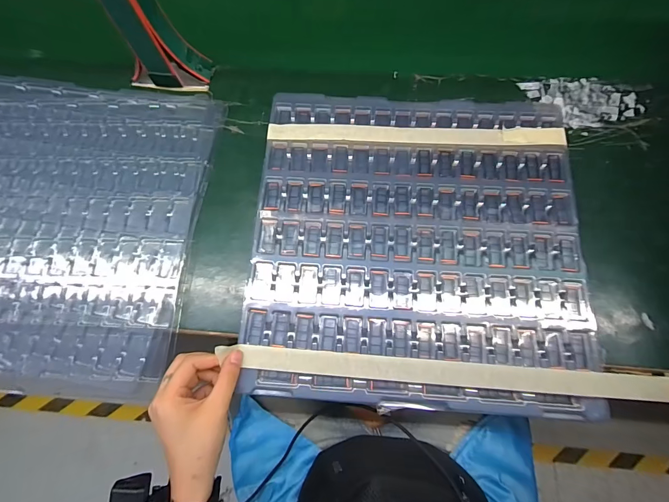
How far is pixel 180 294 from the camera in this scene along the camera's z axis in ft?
1.313

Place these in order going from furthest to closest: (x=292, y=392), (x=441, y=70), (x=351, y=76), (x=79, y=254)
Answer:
(x=441, y=70) > (x=351, y=76) > (x=79, y=254) > (x=292, y=392)

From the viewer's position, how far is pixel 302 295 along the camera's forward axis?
1.293ft

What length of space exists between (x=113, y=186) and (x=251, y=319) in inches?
10.27

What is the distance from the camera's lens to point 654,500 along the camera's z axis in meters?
0.979

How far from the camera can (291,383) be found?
0.373 metres

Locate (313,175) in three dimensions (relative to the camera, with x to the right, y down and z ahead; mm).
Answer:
(-28, -98, 437)

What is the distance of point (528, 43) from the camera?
3.591ft

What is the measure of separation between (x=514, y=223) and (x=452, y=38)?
1.187 m

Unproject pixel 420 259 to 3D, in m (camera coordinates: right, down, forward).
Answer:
(0.103, 0.010, 0.406)

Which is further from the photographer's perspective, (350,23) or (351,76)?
(350,23)

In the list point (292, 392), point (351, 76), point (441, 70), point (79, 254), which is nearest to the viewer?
point (292, 392)

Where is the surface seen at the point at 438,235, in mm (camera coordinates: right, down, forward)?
(128, -19, 413)

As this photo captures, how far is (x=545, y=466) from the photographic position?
100.5cm

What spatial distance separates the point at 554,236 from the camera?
1.343ft

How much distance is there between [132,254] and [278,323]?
20.3 centimetres

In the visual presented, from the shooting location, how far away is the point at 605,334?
38.4 centimetres

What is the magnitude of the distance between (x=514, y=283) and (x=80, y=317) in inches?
20.13

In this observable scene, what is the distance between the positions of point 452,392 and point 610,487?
3.439ft

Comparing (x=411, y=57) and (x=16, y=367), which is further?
(x=411, y=57)

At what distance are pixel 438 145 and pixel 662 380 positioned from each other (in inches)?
13.50

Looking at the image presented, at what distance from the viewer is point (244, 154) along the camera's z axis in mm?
462

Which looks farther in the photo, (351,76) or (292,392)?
(351,76)
